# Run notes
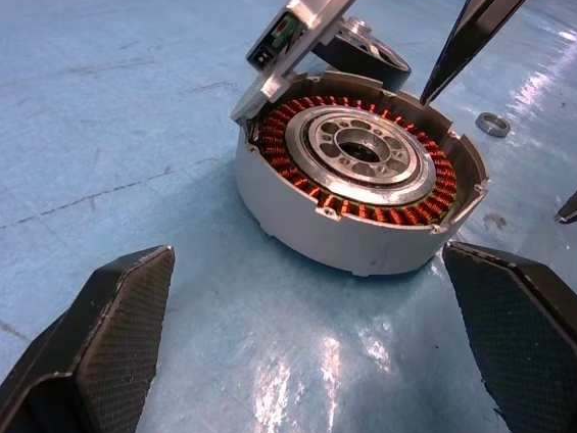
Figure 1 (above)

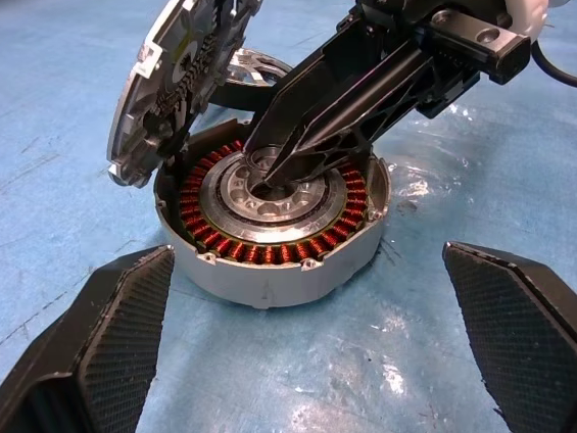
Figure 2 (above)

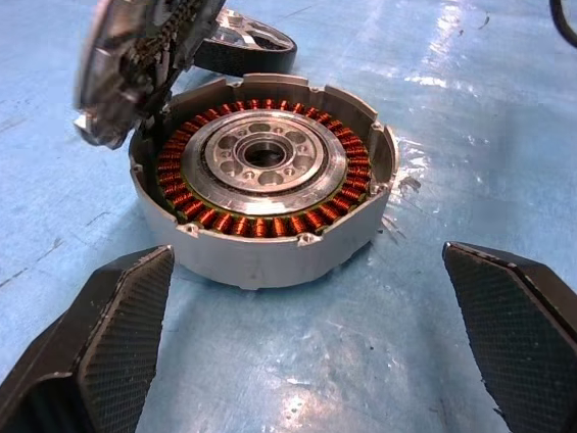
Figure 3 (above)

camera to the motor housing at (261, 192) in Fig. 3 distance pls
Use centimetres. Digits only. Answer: 13
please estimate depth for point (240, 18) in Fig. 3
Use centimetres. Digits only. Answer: 23
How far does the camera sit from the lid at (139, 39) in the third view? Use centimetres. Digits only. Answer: 10
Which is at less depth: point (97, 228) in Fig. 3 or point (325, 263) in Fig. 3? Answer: point (325, 263) in Fig. 3
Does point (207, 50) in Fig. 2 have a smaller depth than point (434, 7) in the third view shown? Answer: yes
